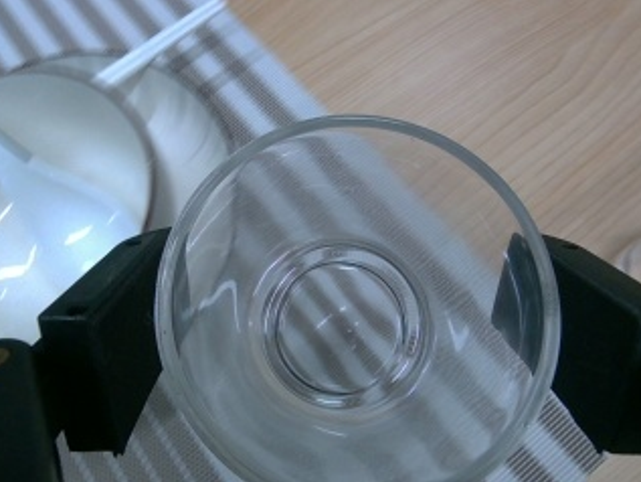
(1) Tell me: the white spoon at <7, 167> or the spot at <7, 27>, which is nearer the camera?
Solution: The white spoon at <7, 167>.
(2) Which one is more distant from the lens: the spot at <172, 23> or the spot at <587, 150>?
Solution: The spot at <172, 23>.
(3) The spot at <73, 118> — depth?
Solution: 23.1 cm.
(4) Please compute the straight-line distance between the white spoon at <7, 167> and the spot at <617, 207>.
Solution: 30.6 cm.
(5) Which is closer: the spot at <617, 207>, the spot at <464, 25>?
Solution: The spot at <617, 207>.
